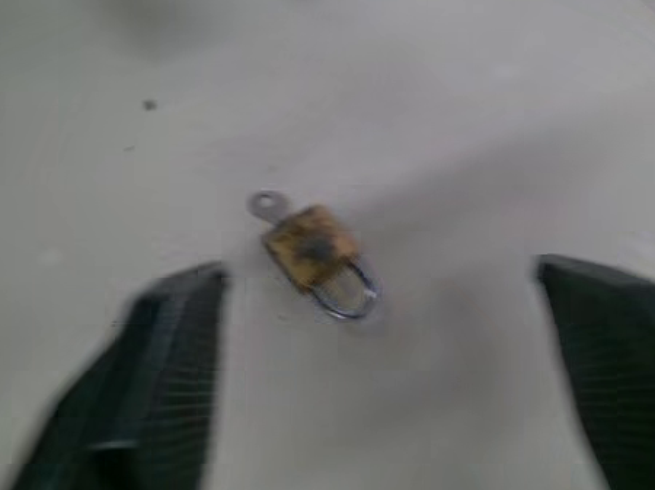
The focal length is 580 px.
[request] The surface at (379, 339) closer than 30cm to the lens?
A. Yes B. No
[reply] A.
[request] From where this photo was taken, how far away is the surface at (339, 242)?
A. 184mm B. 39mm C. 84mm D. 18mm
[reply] A.
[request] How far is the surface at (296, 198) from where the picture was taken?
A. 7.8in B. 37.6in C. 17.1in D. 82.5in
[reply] A.
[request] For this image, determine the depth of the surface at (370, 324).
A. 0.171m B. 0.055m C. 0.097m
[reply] A.
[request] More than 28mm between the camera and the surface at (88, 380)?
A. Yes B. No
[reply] A.
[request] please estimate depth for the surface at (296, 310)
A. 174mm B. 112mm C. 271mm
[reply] A.
